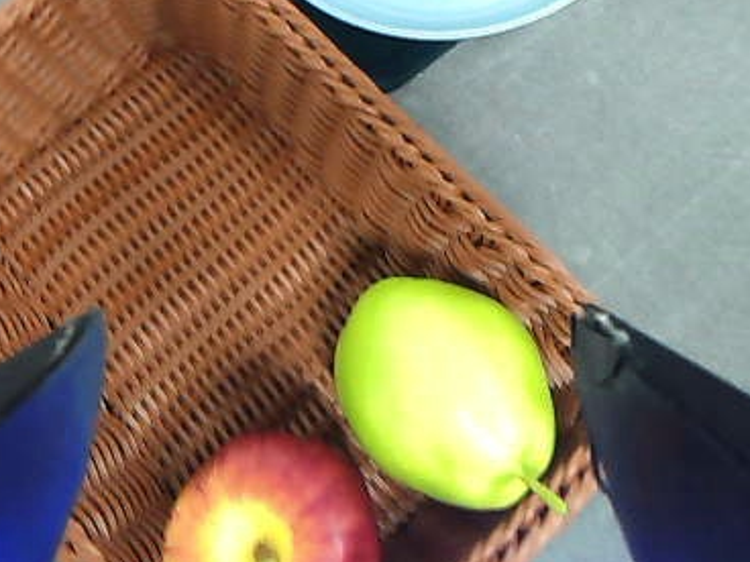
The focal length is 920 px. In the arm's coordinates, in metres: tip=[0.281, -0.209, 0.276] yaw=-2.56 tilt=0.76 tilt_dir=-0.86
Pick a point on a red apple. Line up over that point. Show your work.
Red apple: at (270, 542)
Going straight down, the gripper lands at: (424, 470)
Gap right in the picture ≈ -0.049 m
Gap up in the picture ≈ -0.027 m
Picture right, in the arm's axes = (cos(yaw), sin(yaw)) = (cos(-2.56), sin(-2.56)) = (-0.836, -0.549)
Picture up, in the arm's axes = (-sin(yaw), cos(yaw)) = (0.549, -0.836)
Move = gap right × picture right + gap up × picture up = -0.049 × (-0.836, -0.549) + (-0.027) × (0.549, -0.836) = (0.026, 0.049) m
New position = tip + move = (0.281, -0.209) + (0.026, 0.049) = (0.307, -0.160) m
Distance to move = √(0.026² + 0.049²) = 0.055 m
Lined up before moving (within 0.02 m)? 0.055 ≥ 0.02, so no
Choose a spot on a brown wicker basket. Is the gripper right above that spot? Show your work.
Brown wicker basket: at (147, 145)
Going straight down, the gripper lands at: (424, 470)
Gap right in the picture ≈ -0.121 m
Gap up in the picture ≈ 0.140 m
Picture right, in the arm's axes = (cos(yaw), sin(yaw)) = (cos(-2.56), sin(-2.56)) = (-0.836, -0.549)
Picture up, in the arm's axes = (-sin(yaw), cos(yaw)) = (0.549, -0.836)
Move = gap right × picture right + gap up × picture up = -0.121 × (-0.836, -0.549) + 0.140 × (0.549, -0.836) = (0.178, -0.051) m
New position = tip + move = (0.281, -0.209) + (0.178, -0.051) = (0.459, -0.260) m
Distance to move = √(0.178² + (-0.051)²) = 0.185 m
Lined up (within 0.02 m)? 0.185 ≥ 0.02, so no
